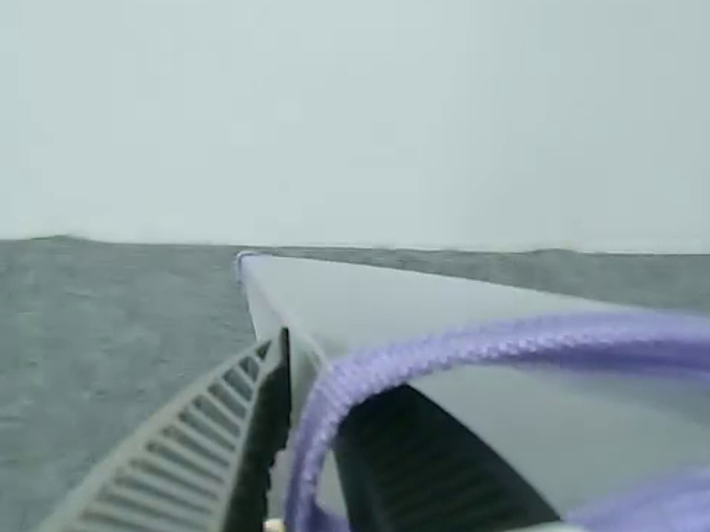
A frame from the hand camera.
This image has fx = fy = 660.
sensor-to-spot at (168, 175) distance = 19 in
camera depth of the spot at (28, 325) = 17 in
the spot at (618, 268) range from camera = 23 in
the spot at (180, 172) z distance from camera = 19 in
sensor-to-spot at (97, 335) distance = 17 in
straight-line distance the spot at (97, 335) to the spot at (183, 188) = 5 in
